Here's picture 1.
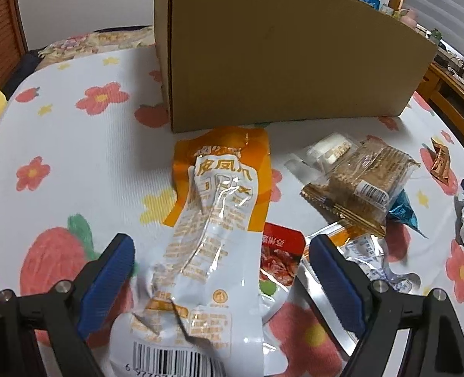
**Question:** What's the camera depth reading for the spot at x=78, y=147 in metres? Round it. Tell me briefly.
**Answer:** Somewhere near 0.16 m.

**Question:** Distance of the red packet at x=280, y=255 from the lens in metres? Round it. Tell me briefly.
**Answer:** Maybe 0.12 m.

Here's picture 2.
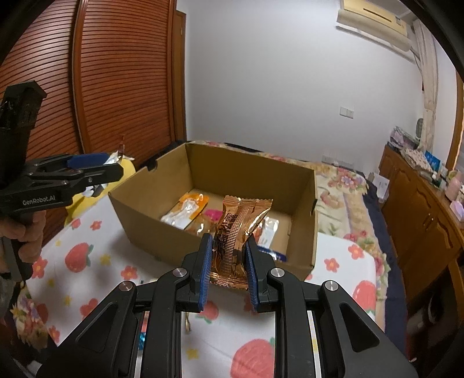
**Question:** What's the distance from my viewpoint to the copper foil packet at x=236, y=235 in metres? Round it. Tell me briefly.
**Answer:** 0.11 m or so.

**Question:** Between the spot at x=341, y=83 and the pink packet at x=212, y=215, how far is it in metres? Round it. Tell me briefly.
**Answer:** Straight line: 1.96 m.

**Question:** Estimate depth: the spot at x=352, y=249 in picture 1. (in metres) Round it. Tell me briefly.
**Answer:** Roughly 0.13 m.

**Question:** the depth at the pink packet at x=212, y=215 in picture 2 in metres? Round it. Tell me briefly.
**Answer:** I'd estimate 0.35 m.

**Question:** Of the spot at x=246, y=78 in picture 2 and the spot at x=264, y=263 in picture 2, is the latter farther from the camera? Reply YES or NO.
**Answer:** NO

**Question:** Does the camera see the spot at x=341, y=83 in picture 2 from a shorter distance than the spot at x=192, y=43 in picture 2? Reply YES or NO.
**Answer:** YES

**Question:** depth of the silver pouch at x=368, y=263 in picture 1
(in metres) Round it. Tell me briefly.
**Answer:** It's about 0.12 m away.

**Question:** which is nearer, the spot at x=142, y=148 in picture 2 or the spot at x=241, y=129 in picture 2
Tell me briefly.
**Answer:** The spot at x=142, y=148 in picture 2 is closest.

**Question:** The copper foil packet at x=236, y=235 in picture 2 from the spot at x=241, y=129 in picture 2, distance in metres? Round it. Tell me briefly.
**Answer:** Close to 2.12 m.

